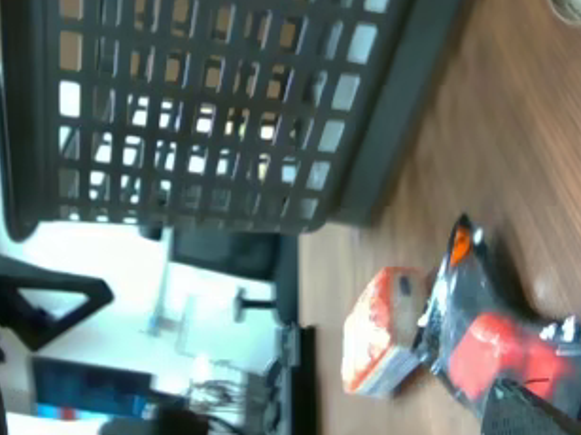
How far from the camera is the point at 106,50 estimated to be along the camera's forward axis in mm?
377

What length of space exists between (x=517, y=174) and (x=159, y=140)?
24.2 centimetres

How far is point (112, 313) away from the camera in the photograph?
3446mm

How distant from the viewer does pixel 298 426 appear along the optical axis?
53.7 cm

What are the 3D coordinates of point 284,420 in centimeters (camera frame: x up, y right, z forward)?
(-17.8, -0.6, 55.0)

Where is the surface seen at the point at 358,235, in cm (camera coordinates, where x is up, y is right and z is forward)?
(-1.4, 5.5, 51.8)

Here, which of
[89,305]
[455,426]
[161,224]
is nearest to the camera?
[455,426]

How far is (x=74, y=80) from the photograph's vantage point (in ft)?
1.256

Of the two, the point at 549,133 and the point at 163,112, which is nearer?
the point at 549,133

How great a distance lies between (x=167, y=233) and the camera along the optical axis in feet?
9.897

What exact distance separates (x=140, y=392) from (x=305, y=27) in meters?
1.502

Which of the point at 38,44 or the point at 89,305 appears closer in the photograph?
the point at 89,305

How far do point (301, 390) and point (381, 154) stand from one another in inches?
9.29

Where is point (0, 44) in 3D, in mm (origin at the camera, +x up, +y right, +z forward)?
(104, -174, 350)

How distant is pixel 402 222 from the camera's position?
1.374 feet

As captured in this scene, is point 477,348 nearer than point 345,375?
Yes

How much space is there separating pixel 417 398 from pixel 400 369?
0.68 inches

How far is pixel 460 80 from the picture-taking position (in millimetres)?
363

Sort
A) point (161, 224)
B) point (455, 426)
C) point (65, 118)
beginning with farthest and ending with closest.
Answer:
point (161, 224) → point (65, 118) → point (455, 426)

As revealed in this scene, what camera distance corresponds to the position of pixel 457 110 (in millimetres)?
359

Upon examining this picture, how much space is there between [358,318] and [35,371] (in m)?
1.544

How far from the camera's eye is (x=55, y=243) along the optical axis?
3210 millimetres

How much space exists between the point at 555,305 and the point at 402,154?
0.711ft
